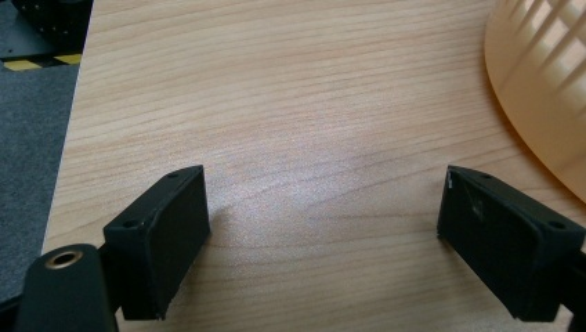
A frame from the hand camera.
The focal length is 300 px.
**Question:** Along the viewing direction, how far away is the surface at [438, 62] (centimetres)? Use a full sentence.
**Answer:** The depth of the surface at [438, 62] is 14.0 cm.

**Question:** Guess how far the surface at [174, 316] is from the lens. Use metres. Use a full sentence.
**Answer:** Along the camera's viewing axis, the surface at [174, 316] is 0.092 m out.

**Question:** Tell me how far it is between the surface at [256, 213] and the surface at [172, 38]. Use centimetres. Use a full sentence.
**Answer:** The straight-line distance between the surface at [256, 213] and the surface at [172, 38] is 10.2 cm.

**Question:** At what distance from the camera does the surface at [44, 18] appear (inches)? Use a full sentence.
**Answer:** The surface at [44, 18] lies at roughly 39.8 in from the camera.

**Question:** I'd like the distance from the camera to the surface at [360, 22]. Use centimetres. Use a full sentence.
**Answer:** The z-distance from the camera to the surface at [360, 22] is 15.3 cm.

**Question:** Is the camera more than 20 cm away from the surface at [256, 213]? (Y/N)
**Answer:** N

